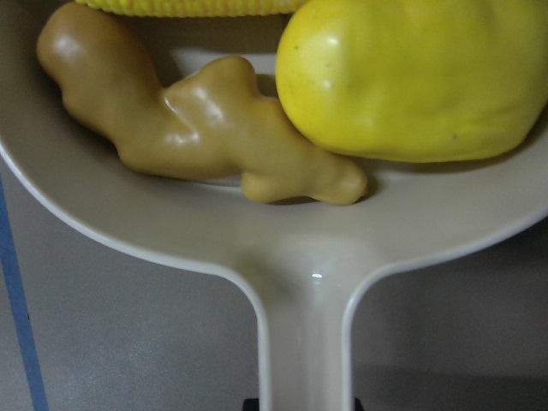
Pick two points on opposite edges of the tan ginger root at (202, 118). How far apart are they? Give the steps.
True size: about 12.6 cm
Edge pixels: (42, 65), (363, 172)
Apparent size = sqrt((363 - 42)^2 + (172 - 65)^2) = 338 px
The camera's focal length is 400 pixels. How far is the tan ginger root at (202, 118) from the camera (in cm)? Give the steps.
Distance = focal length * true size / apparent size = 400 * 12.6 / 338 = 14.9 cm
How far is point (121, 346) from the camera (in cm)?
22.3
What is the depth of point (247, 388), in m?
0.222
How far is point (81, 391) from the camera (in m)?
0.236
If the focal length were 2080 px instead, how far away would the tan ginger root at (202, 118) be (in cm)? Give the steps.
Distance = focal length * true size / apparent size = 2080 * 12.6 / 338 = 77.5 cm
